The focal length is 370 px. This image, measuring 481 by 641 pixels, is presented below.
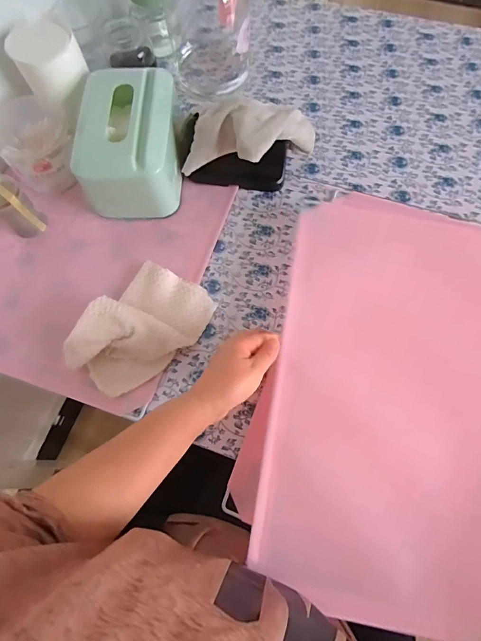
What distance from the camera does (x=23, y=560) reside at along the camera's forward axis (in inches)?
8.48

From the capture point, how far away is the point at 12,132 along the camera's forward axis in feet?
1.744

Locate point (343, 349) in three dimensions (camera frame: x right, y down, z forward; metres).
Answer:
(0.122, 0.035, 0.438)

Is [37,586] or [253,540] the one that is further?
[253,540]

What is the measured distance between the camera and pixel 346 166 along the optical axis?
0.549 metres

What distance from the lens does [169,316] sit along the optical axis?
18.34 inches

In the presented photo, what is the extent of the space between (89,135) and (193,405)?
36.4 centimetres

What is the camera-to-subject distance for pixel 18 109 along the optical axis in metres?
0.529

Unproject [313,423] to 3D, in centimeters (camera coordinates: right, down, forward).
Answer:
(7.9, 11.1, 39.9)

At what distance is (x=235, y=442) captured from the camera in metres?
0.422

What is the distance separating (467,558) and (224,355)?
32.0 centimetres

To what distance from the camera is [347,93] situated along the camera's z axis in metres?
0.602

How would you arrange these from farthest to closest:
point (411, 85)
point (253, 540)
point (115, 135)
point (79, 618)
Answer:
point (411, 85), point (115, 135), point (253, 540), point (79, 618)

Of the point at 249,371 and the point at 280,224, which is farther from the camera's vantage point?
the point at 280,224

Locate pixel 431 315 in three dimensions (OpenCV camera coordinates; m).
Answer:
(0.243, -0.006, 0.470)

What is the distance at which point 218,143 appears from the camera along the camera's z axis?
492 millimetres

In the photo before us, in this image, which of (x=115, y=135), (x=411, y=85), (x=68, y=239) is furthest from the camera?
(x=411, y=85)

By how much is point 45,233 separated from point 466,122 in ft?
2.134

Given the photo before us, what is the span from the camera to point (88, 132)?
464 millimetres

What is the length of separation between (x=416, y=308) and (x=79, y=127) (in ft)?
1.603

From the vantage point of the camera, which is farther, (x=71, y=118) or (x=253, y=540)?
(x=71, y=118)

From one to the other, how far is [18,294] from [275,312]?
13.47 inches

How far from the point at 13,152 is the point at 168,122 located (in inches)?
8.74
